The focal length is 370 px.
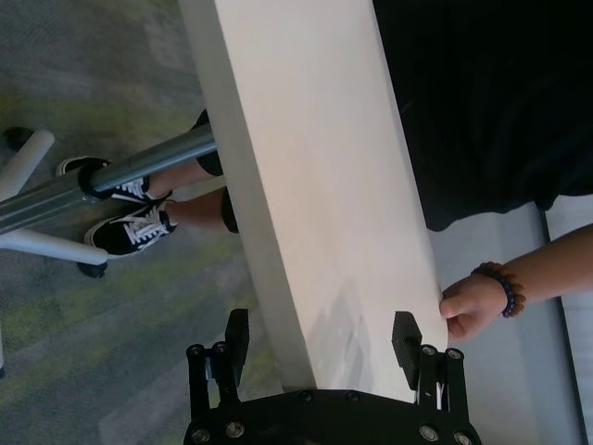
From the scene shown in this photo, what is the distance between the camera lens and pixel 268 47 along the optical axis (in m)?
0.16

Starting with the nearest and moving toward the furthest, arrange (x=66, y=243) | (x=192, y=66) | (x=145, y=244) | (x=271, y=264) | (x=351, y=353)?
1. (x=271, y=264)
2. (x=351, y=353)
3. (x=66, y=243)
4. (x=145, y=244)
5. (x=192, y=66)

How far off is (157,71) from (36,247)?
0.74 m

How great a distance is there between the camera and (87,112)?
3.152ft

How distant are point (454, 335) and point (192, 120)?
1150 millimetres

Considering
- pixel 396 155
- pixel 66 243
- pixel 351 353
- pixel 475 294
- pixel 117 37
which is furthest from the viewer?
pixel 117 37

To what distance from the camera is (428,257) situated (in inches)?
17.48

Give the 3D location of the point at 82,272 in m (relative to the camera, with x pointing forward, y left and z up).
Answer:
(0.862, 0.507, -0.113)

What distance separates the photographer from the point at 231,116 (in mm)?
139

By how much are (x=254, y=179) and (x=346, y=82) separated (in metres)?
0.17

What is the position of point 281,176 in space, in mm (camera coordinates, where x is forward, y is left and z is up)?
(153, 6, 20)

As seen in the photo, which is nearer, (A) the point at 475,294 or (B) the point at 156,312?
(A) the point at 475,294

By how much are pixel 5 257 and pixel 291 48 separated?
0.83 metres

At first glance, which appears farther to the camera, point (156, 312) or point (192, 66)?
point (192, 66)

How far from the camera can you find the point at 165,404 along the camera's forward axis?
39.86 inches

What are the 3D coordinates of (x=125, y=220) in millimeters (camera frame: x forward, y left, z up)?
(911, 428, 11)

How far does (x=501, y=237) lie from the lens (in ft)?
3.98

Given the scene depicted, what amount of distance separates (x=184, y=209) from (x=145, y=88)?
466 millimetres

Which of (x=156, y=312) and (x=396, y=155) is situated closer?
(x=396, y=155)

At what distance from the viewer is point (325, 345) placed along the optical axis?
0.530 feet

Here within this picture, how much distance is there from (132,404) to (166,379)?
11.8 cm

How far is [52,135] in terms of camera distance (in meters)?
0.79

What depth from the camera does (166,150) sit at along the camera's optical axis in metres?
0.40
